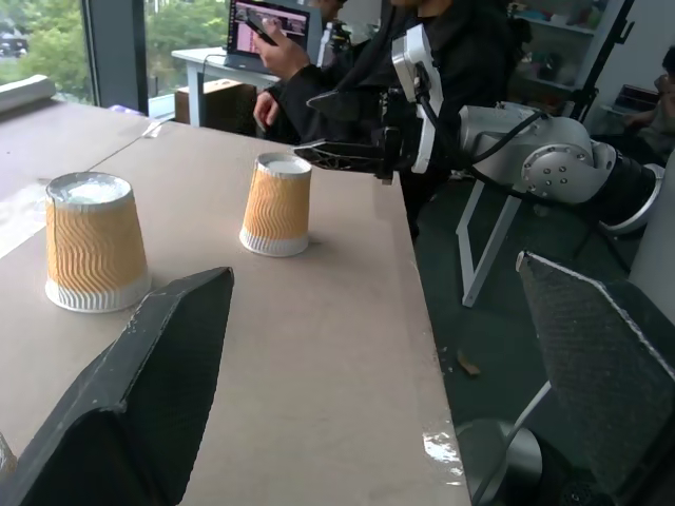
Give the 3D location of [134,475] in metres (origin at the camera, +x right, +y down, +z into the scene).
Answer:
(-0.030, 0.032, 0.060)

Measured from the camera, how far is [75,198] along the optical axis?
269mm

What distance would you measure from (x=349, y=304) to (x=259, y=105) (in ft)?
2.123

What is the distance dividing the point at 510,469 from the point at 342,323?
233mm

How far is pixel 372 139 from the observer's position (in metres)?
0.375

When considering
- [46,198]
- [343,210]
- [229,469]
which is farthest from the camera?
[343,210]

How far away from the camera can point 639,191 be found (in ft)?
1.111

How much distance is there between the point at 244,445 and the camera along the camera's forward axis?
0.237 meters

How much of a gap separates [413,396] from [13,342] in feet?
0.883

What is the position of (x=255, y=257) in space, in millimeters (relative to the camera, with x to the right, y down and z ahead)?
(-78, 2, 401)

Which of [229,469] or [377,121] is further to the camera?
[377,121]

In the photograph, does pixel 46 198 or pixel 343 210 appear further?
pixel 343 210

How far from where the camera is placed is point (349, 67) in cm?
90.0

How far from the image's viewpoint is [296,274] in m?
0.391

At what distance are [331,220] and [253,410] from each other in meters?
0.274

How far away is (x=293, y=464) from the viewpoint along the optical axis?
0.234 metres

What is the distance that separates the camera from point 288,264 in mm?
404

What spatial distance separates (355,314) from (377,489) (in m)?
0.151

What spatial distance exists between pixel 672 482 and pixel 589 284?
0.032 meters

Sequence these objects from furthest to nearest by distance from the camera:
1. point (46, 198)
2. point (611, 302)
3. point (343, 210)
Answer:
point (343, 210) > point (46, 198) > point (611, 302)

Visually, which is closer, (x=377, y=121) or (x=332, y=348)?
(x=332, y=348)

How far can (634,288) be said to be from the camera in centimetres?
7.2

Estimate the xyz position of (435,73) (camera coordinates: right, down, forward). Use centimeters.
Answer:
(7.7, -14.4, 32.4)
